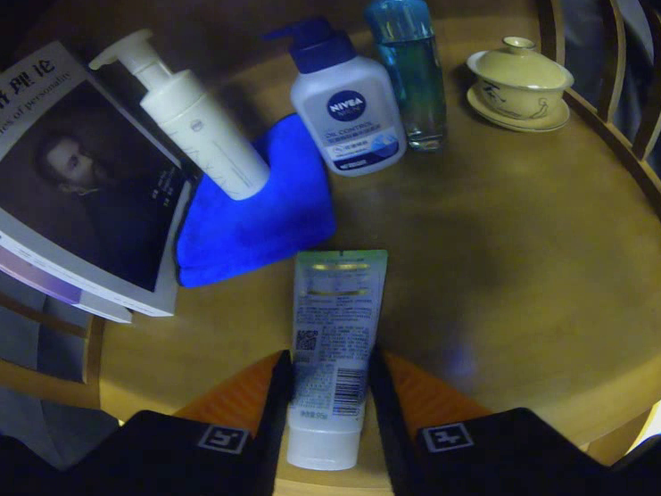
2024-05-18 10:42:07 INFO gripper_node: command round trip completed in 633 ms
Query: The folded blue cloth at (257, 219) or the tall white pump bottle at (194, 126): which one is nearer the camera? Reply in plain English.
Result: It looks like the tall white pump bottle is nearer.
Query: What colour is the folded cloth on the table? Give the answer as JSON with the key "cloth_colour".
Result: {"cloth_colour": "blue"}
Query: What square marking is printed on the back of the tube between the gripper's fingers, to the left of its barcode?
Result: A small QR code is printed there.
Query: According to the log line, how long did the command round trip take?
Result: The command round trip took 633 ms.
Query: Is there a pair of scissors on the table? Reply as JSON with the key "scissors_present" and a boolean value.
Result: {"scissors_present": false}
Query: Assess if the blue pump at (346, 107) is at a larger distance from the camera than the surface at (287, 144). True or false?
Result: False
